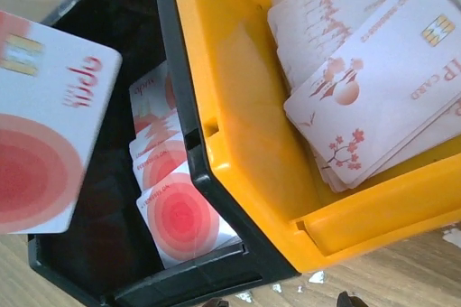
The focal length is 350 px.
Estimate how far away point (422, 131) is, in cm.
16.0
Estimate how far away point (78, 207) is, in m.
0.20
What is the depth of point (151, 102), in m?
0.25
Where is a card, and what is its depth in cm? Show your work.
Pixel: (366, 99)
Endpoints: (352, 35), (428, 124)
Size in the image = √((428 − 352)² + (124 − 35)²) = 117 px
Physical size ≈ 5.5 cm
Distance from the camera = focal length × physical size / size in the image = 350 × 5.5 / 117 = 16.5 cm
